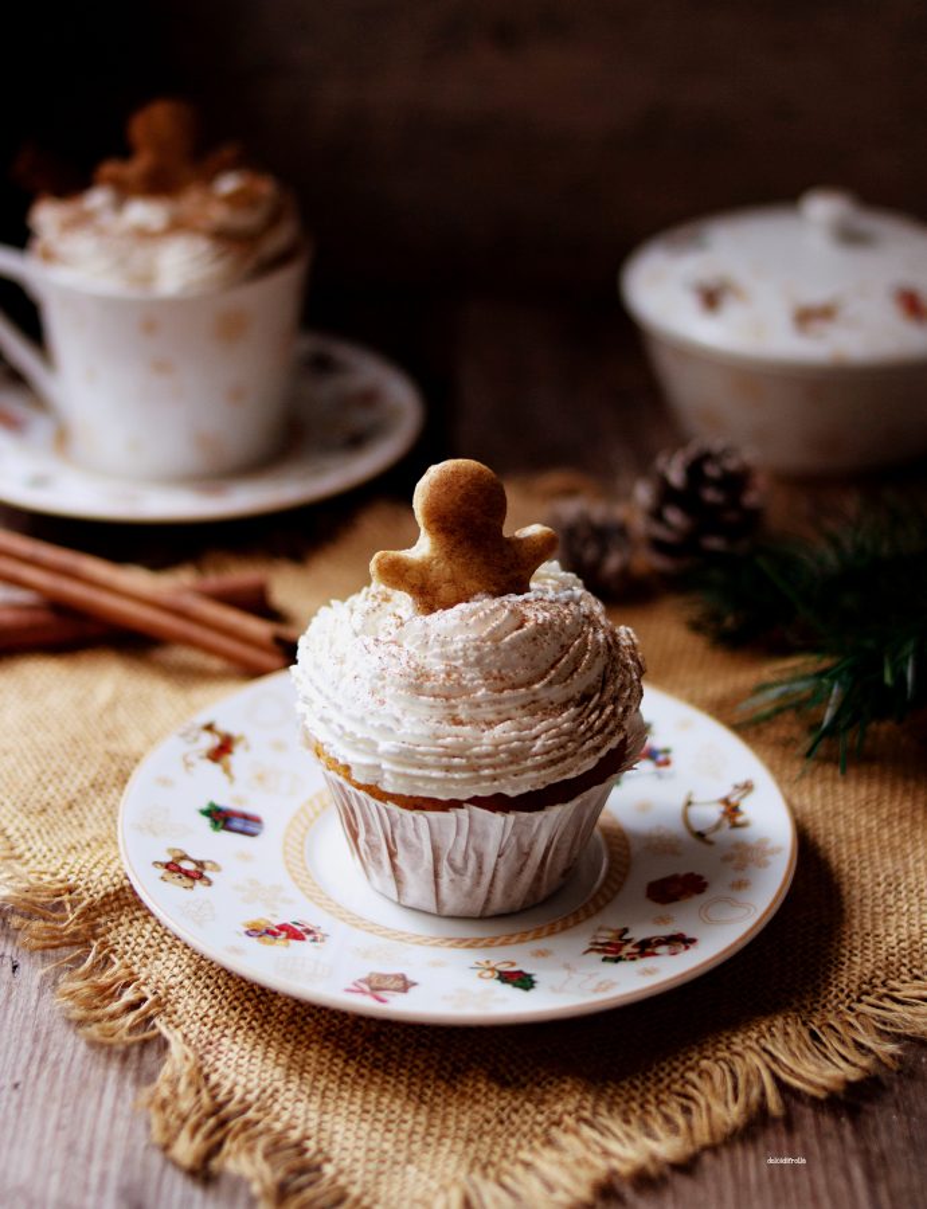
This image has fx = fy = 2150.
the gingerbread man cookie located at (462,542) observed depth ... 482 mm.
the pine cone located at (697,505) depth from viewpoint ... 670 mm.
the white frosting swirl located at (468,689) to the pleated paper cupcake liner located at (465,849) dist ... 37 mm.
shallower of point (837,598) and the white frosting swirl located at (468,689) ... The white frosting swirl located at (468,689).
point (641,3) camera range ... 839 mm.
distance camera to the pleated paper cupcake liner located at (465,849) ... 480 mm.
the decorative christmas plate located at (399,962) z-depth ... 472 mm.
nearer the camera, point (257,301) or point (582,212) ... Point (257,301).
